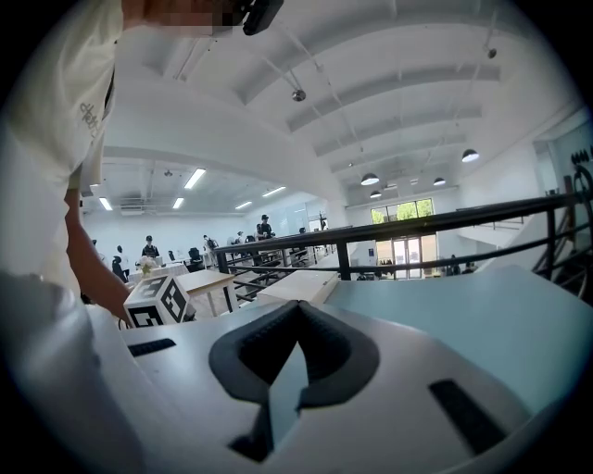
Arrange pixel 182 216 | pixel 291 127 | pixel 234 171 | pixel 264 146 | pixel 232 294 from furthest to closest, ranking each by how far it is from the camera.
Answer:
1. pixel 182 216
2. pixel 291 127
3. pixel 264 146
4. pixel 234 171
5. pixel 232 294

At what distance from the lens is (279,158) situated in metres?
2.818

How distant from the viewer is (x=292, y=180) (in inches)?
123.44

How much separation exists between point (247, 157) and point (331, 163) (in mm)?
4110

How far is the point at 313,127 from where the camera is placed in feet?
10.633

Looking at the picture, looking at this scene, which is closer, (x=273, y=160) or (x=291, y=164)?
(x=273, y=160)

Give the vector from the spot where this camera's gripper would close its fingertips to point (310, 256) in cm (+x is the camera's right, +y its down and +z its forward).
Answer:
(37.5, 57.2, 371.3)

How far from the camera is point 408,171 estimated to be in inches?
185.42

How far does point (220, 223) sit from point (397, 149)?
26.515 ft

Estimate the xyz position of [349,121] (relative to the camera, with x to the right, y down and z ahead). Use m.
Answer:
(1.408, -3.044, 3.039)

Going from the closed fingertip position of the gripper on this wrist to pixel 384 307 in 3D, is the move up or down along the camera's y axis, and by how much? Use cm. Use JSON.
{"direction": "down", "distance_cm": 18.4}

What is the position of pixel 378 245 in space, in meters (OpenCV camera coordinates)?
(4.592, 0.651, 7.275)

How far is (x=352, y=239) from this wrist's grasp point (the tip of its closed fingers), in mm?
688

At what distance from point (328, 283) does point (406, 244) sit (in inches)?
324.13

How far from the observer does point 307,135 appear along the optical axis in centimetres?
358.5

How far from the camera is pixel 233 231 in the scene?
659.1 cm

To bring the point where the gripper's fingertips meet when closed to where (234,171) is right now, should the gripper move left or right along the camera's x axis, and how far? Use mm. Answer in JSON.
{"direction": "left", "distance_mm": 1023}

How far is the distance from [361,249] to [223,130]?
7952mm

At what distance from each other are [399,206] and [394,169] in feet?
5.292

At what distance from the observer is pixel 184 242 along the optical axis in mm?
5385

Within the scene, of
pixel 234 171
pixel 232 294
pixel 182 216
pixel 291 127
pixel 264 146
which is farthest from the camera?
pixel 182 216

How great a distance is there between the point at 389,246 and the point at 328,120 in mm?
6850

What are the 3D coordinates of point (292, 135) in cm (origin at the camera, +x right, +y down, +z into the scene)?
(-13.8, -262.3, 325.7)

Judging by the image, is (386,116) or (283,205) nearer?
(386,116)

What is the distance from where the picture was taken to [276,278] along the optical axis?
10.124 ft

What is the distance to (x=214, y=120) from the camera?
1.585 m

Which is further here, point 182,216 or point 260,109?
point 182,216
